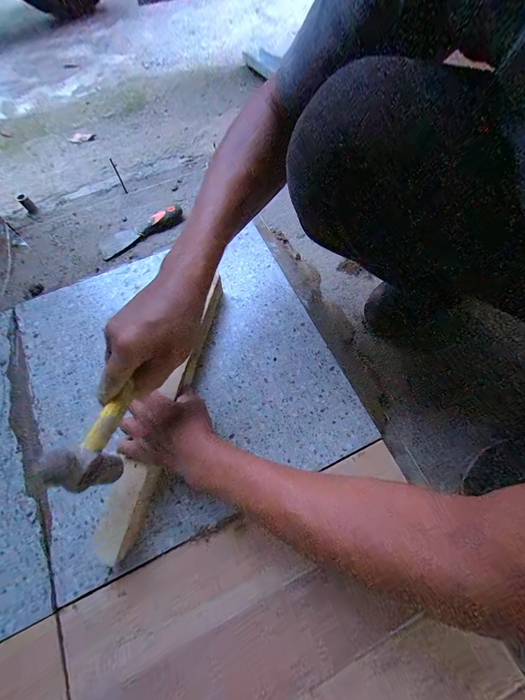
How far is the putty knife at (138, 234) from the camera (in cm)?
61.7
